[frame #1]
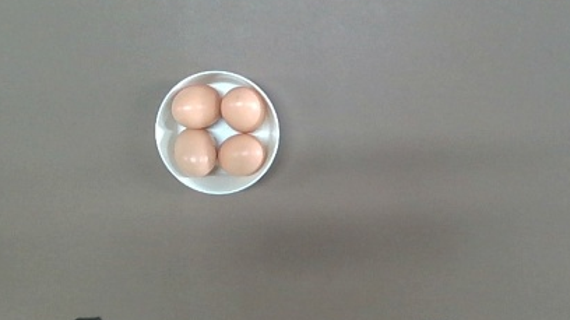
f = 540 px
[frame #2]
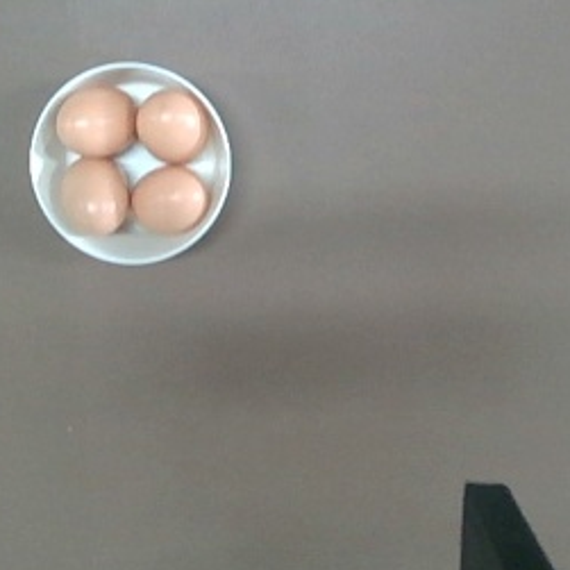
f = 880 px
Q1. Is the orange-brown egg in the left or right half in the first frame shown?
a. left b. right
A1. a.

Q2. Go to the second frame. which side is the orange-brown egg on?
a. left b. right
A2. a.

